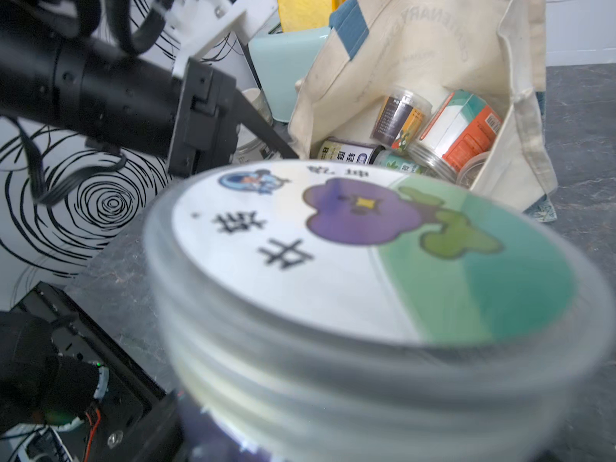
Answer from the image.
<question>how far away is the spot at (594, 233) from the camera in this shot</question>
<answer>Close to 26.5 cm.</answer>
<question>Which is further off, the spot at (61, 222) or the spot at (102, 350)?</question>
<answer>The spot at (61, 222) sits farther back.</answer>
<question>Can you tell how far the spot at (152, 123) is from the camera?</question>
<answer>Its depth is about 16.7 cm.</answer>
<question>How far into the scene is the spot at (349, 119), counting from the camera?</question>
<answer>34.1 cm or so.</answer>
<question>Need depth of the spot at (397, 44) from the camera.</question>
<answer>About 32.5 cm.</answer>
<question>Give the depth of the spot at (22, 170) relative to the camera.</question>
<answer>The spot at (22, 170) sits about 48.7 cm away.</answer>
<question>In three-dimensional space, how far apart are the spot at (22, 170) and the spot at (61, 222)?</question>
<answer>Approximately 10.1 cm.</answer>
